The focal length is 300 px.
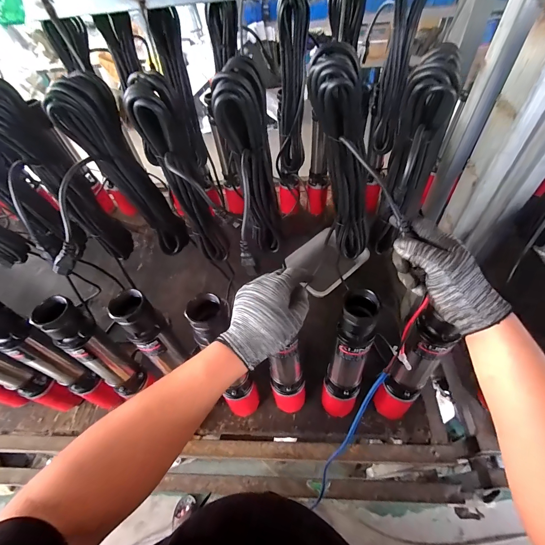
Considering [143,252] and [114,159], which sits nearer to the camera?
[114,159]

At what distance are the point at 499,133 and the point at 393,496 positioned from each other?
73.4cm

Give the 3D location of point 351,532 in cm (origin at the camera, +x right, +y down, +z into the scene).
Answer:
(32.3, 106.0, 121.5)

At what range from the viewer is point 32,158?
42.2 centimetres

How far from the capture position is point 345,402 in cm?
73.3

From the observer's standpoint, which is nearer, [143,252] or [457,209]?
[457,209]

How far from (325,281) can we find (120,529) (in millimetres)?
764

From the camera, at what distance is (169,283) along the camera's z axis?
3.414 ft

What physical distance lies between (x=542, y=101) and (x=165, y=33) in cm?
66.4

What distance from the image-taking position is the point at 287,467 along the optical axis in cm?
134.3

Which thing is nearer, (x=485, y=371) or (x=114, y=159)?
(x=485, y=371)

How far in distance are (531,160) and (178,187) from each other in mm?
599

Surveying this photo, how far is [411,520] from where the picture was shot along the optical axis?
48.73 inches

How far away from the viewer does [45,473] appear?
0.297 meters

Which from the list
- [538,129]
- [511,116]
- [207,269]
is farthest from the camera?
[207,269]

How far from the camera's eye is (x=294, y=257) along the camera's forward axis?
1.007m

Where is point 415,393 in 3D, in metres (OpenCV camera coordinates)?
(0.299, 0.255, 0.624)

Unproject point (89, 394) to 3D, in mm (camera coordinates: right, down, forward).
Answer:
(-427, 284, 693)

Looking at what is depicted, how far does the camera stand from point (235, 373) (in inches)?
14.82

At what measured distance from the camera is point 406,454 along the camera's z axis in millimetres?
678

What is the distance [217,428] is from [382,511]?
3.300ft

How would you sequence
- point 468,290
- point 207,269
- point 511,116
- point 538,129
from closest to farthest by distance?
point 468,290 < point 511,116 < point 538,129 < point 207,269

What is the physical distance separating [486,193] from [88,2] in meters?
0.644
